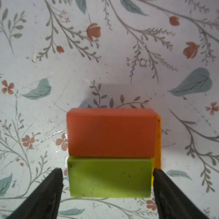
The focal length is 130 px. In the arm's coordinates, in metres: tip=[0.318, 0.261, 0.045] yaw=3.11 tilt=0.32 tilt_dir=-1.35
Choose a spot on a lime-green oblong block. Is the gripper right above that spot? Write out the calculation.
Lime-green oblong block: pixel (108, 176)
Spot straight below the gripper: (106, 177)
Gap right in the picture ≈ 0.001 m
Gap up in the picture ≈ 0.001 m
Picture right, in the arm's axes = (cos(yaw), sin(yaw)) = (cos(3.11), sin(3.11)) = (-1.000, 0.032)
Picture up, in the arm's axes = (-sin(yaw), cos(yaw)) = (-0.032, -1.000)
Move = gap right * picture right + gap up * picture up = 0.001 * (-1.000, 0.032) + 0.001 * (-0.032, -1.000) = (-0.001, -0.001) m
Goal = tip + move = (0.318, 0.261) + (-0.001, -0.001) = (0.317, 0.260) m
Distance to move = sqrt((-0.001)^2 + (-0.001)^2) = 0.001 m
Lined up (within 0.02 m)? 0.001 < 0.02, so yes
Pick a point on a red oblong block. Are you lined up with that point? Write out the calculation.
Red oblong block: pixel (111, 132)
Spot straight below the gripper: (106, 177)
Gap right in the picture ≈ 0.003 m
Gap up in the picture ≈ 0.033 m
Picture right, in the arm's axes = (cos(yaw), sin(yaw)) = (cos(3.11), sin(3.11)) = (-1.000, 0.032)
Picture up, in the arm's axes = (-sin(yaw), cos(yaw)) = (-0.032, -1.000)
Move = gap right * picture right + gap up * picture up = 0.003 * (-1.000, 0.032) + 0.033 * (-0.032, -1.000) = (-0.004, -0.033) m
Goal = tip + move = (0.318, 0.261) + (-0.004, -0.033) = (0.314, 0.228) m
Distance to move = sqrt((-0.004)^2 + (-0.033)^2) = 0.033 m
Lined up (within 0.02 m)? 0.033 >= 0.02, so no
